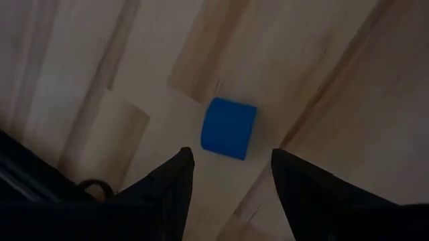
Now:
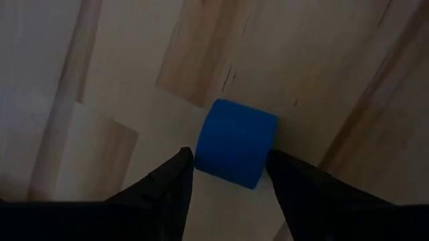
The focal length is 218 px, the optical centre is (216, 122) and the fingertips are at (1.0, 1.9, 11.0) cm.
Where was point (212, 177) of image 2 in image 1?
[213, 154]
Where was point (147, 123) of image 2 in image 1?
[158, 110]
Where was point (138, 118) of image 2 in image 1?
[152, 106]
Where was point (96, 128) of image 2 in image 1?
[119, 110]
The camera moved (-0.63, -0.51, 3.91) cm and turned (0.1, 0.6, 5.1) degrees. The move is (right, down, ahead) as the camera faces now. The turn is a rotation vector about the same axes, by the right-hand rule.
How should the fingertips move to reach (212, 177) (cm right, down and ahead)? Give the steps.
In image 1: (213, 154)
Lens distortion: small
Corrected for the turn = (213, 154) rotated by (-0.1, -0.6, -5.1) degrees = (214, 155)
Parallax in y = 155 - 177 = -22 px
Pixels from centre = 155 - 122 = 33 px
Depth = (focal length * move down - pixels from centre * move ahead) / parallax = (218 * (-0.51) - 33 * 3.91) / (-22) = (-111.18 - 129.03) / (-22) = -240.21 / (-22) = 10.9 cm
Right of the camera = (x - centre x) * depth / focal length = (212 - 216) * 10.9 / 218 = -0.2 cm
Down from the camera = (y - centre y) * depth / focal length = (177 - 122) * 10.9 / 218 = 2.8 cm
Offset = (right, down, depth) - fingertips = (-0.2, 2.8, 10.9) - (1.0, 1.9, 11.0) = (-1.2, 0.9, -0.1) cm
Would closing now pinch that exact spot? yes
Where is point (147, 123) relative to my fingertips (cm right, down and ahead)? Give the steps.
In image 1: (158, 110)
Lens distortion: small
Corrected for the turn = (158, 110) rotated by (-0.1, -0.6, -5.1) degrees = (155, 116)
Parallax in x = 155 - 147 = 8 px, too small to triangulate
Estimated depth: about 11.3 cm
Right of the camera = (x - centre x) * depth / focal length = (147 - 216) * 11.3 / 218 = -3.6 cm
Down from the camera = (y - centre y) * depth / focal length = (123 - 122) * 11.3 / 218 = 0.1 cm
Offset = (right, down, depth) - fingertips = (-3.6, 0.1, 11.3) - (1.0, 1.9, 11.0) = (-4.6, -1.8, 0.3) cm
Would closing now pinch that exact spot? maybe
